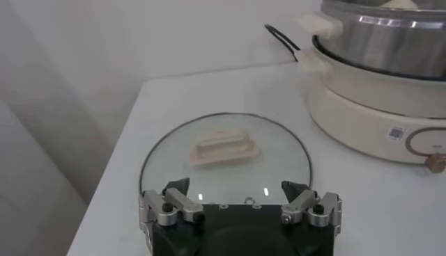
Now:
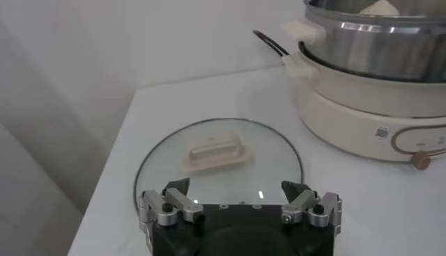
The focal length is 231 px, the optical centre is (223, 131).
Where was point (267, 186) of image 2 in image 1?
[273, 184]
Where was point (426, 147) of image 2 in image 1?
[442, 150]
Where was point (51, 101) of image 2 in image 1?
[60, 90]
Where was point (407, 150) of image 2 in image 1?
[422, 152]
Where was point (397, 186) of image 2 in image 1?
[410, 188]
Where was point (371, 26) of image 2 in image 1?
[390, 20]
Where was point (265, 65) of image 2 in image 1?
[275, 61]
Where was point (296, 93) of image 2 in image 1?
[306, 90]
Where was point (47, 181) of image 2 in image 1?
[54, 169]
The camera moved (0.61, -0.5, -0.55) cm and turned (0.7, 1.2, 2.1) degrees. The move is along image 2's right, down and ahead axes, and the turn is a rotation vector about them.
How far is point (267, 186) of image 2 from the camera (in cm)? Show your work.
Match in image 1: (273, 184)
Lens distortion: small
Corrected for the turn = (273, 184) rotated by (-0.7, -1.2, -2.1) degrees = (270, 185)
Shift in x = 270 - 267 = 3 px, too small to triangulate
Depth by eye ~ 34.3 cm
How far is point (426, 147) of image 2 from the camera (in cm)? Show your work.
Match in image 1: (442, 150)
Lens distortion: small
Corrected for the turn = (442, 150) rotated by (-0.7, -1.2, -2.1) degrees = (434, 145)
Shift in x = 434 - 426 = 8 px, too small to triangulate
Depth by eye ~ 32.5 cm
